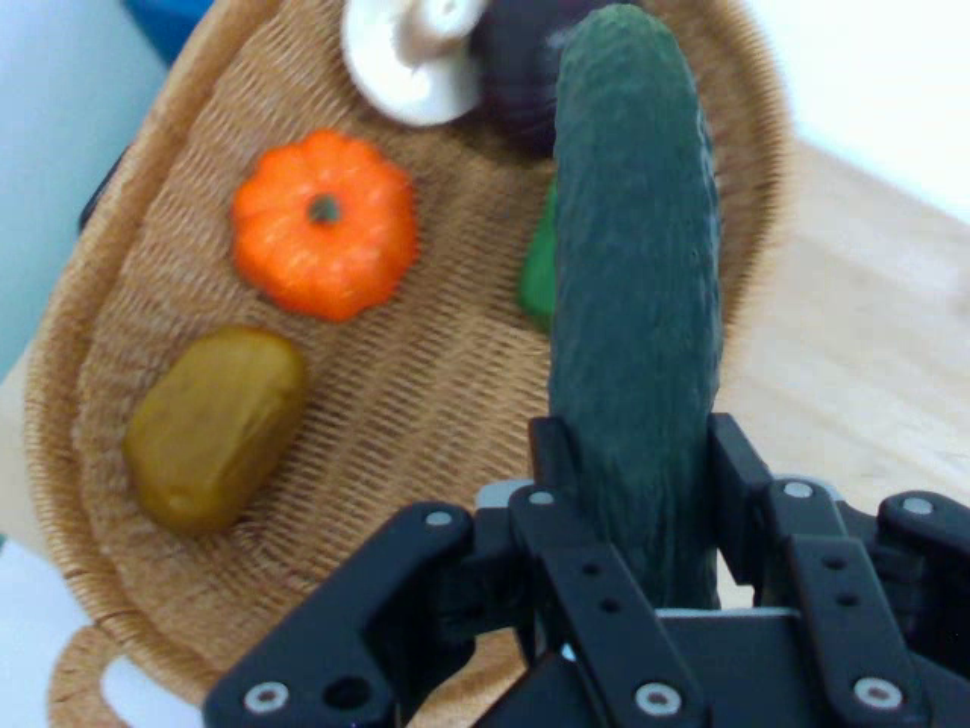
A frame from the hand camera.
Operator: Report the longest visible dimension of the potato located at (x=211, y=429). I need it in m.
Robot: roughly 0.091 m
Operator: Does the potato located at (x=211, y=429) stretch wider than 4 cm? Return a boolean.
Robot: true
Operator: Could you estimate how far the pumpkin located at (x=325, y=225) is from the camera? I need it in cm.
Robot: roughly 38.7 cm
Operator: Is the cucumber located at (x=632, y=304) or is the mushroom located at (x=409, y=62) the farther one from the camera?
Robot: the mushroom
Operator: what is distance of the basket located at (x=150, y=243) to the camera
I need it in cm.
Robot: roughly 40.8 cm
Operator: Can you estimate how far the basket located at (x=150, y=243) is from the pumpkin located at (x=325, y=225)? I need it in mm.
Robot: roughly 83 mm
